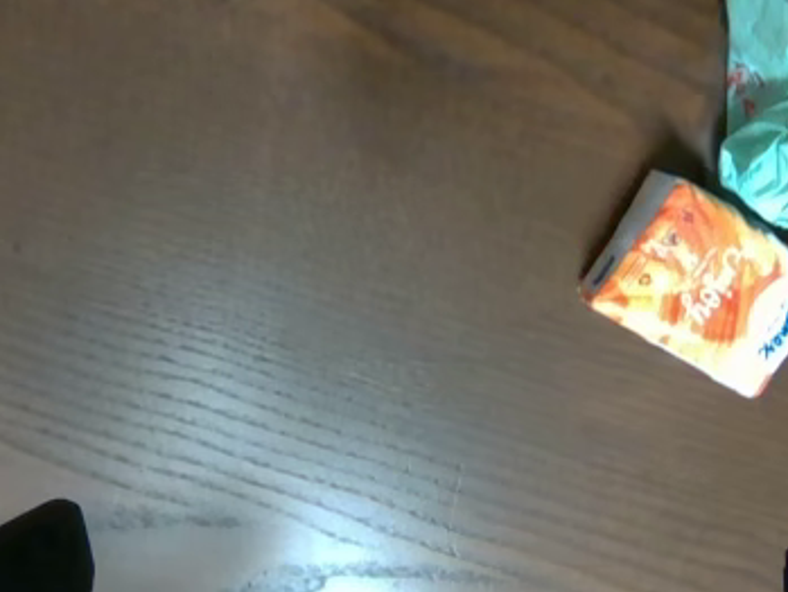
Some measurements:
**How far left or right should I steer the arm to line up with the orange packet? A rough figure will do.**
Right by 9 centimetres.

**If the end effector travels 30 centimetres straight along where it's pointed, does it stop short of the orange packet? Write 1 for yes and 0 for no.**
0

